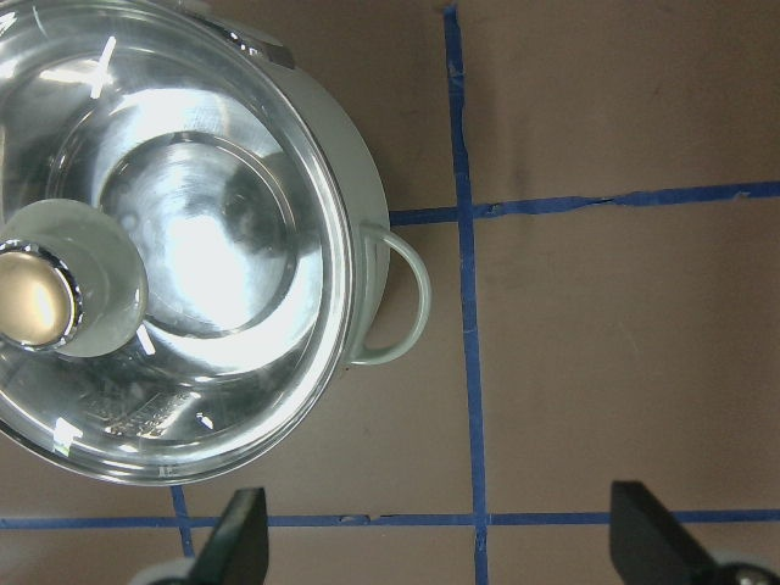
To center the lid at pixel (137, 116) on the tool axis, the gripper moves 15.8 centimeters left and 14.3 centimeters up.
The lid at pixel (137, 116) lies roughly 27.5 centimeters from the fingertips.
